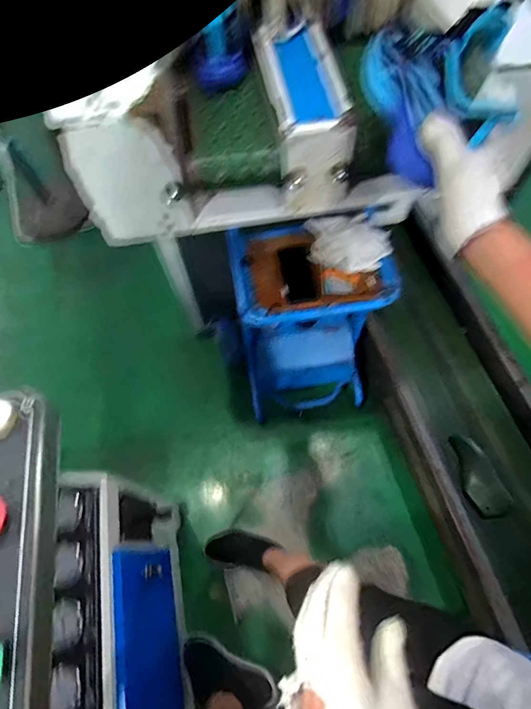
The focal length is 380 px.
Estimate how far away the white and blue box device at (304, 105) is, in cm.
65.2
